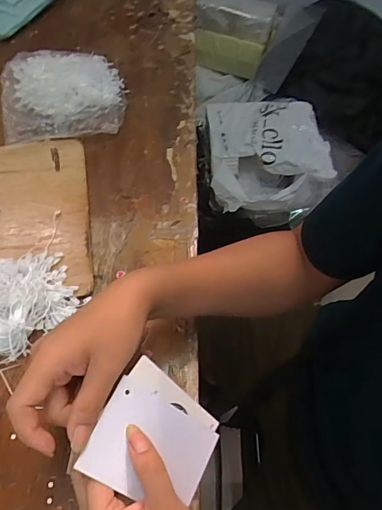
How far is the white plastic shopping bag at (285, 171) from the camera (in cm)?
96.2
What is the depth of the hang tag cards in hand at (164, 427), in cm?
31.7
